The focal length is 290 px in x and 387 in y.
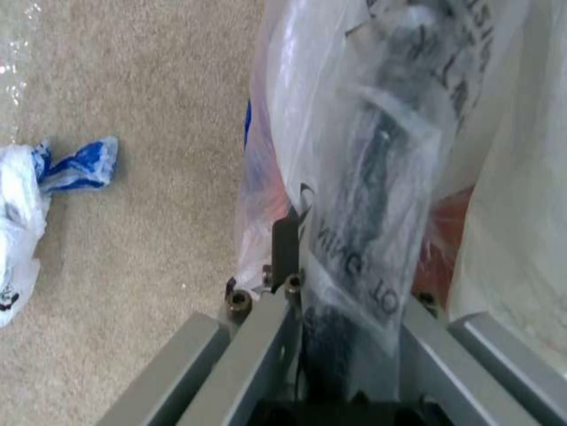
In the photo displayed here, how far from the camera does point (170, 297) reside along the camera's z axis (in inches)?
13.27

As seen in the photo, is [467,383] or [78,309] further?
[78,309]

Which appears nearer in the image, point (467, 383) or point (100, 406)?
point (467, 383)

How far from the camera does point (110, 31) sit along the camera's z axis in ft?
1.014

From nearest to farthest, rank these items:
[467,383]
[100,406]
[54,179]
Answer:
[467,383] → [54,179] → [100,406]

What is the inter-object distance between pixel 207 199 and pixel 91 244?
0.433 feet

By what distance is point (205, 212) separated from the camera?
1.096 ft

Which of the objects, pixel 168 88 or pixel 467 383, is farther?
pixel 168 88

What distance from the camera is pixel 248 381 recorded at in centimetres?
6.6

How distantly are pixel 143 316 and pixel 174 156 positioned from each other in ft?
0.473

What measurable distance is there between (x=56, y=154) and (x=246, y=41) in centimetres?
22.7

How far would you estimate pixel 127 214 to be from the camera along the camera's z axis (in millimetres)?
322

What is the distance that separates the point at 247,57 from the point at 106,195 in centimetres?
19.6

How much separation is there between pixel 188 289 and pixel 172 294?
0.75 inches

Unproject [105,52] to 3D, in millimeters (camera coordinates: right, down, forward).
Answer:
(-192, -130, 309)

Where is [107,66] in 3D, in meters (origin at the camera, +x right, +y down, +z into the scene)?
(-0.190, -0.119, 0.310)

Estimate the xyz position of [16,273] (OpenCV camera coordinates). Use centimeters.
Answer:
(-25.6, 4.4, 27.4)

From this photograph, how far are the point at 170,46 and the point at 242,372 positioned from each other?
32.1cm

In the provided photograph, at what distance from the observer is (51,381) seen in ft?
1.082

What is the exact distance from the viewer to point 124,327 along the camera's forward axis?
0.334m

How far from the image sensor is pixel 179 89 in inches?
12.64

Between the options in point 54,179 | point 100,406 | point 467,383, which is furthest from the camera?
point 100,406

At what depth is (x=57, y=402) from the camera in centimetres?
33.3
